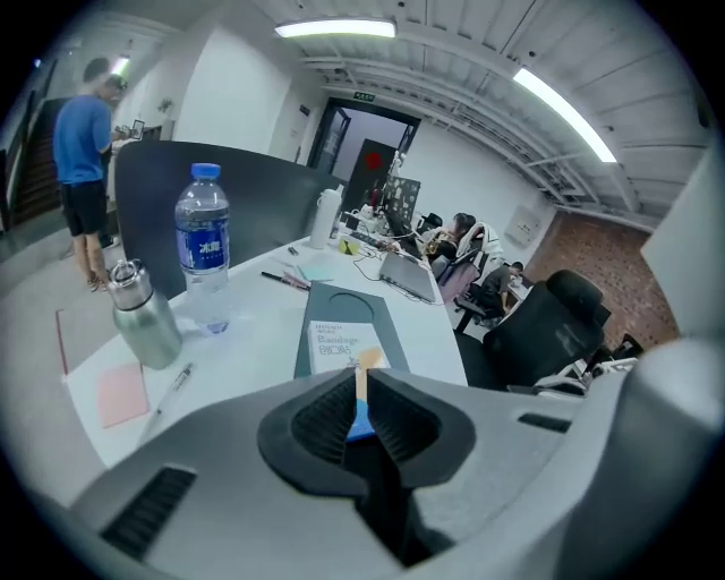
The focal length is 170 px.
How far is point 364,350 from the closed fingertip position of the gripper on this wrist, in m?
0.09

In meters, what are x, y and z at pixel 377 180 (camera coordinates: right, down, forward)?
(0.363, -2.248, 3.232)

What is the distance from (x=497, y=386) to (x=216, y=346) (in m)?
1.10

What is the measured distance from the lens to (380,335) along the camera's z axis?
10.02 inches

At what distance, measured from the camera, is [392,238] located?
1.06 m

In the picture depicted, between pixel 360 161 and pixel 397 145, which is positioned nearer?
pixel 397 145

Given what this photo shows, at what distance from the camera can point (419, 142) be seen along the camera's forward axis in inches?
95.37

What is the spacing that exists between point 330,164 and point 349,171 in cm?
56.0

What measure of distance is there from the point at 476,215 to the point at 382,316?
3512 mm

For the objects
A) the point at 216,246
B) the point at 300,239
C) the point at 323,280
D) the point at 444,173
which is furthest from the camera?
the point at 444,173

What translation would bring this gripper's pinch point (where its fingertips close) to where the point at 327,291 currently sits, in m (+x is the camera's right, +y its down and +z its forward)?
(-0.065, -0.047, 0.188)

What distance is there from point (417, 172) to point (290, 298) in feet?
11.04

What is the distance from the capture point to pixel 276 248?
0.48 meters

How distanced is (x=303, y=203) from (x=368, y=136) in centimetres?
380.7

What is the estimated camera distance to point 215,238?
0.15 metres

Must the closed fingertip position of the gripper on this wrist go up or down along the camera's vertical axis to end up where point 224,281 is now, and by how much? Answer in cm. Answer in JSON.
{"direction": "up", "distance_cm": 6.2}

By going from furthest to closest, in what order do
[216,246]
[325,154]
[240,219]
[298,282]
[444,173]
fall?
1. [325,154]
2. [444,173]
3. [298,282]
4. [240,219]
5. [216,246]

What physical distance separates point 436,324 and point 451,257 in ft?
3.35

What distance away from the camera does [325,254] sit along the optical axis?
0.59 metres

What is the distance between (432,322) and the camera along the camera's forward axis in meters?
0.47

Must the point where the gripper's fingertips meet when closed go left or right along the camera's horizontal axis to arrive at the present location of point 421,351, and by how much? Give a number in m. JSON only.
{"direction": "right", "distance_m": 0.129}

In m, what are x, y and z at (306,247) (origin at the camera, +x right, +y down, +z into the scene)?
(-0.187, -0.141, 0.572)

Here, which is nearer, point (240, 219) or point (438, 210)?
point (240, 219)

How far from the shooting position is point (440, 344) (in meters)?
0.40

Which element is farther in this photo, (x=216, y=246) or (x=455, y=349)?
(x=455, y=349)

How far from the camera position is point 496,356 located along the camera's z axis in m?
0.81

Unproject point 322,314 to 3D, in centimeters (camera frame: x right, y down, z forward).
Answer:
(-5.6, 3.9, 24.7)
